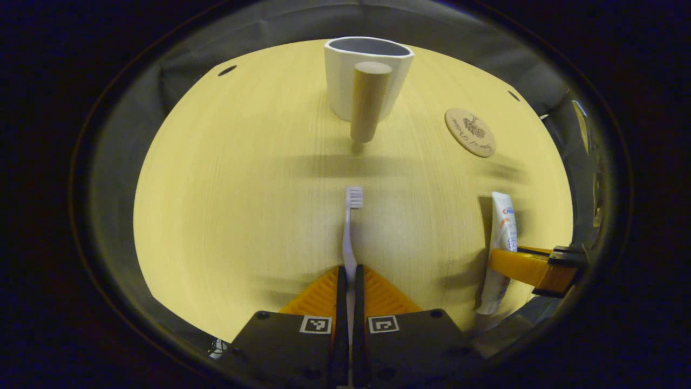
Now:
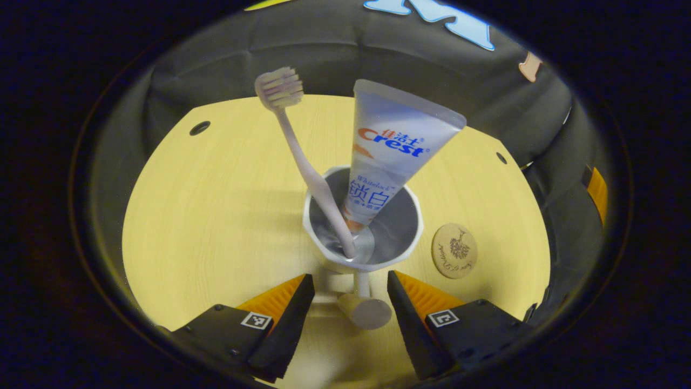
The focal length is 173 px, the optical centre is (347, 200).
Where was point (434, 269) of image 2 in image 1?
[450, 136]
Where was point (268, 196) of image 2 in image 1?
[291, 82]
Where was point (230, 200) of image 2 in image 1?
[257, 91]
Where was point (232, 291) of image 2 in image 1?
[244, 149]
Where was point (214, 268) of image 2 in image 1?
[232, 136]
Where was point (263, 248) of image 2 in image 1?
[283, 110]
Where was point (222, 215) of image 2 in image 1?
[249, 100]
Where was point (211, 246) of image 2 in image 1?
[234, 122]
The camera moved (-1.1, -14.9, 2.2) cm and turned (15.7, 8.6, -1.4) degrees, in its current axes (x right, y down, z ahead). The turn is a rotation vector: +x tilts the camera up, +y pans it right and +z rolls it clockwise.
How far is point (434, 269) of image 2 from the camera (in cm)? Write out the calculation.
Match in image 1: (450, 136)
Lens distortion: too large to triangulate
Depth by eye ≈ 20.3 cm
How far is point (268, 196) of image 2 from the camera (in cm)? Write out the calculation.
Match in image 1: (291, 82)
Lens distortion: too large to triangulate
Depth by eye ≈ 21.8 cm
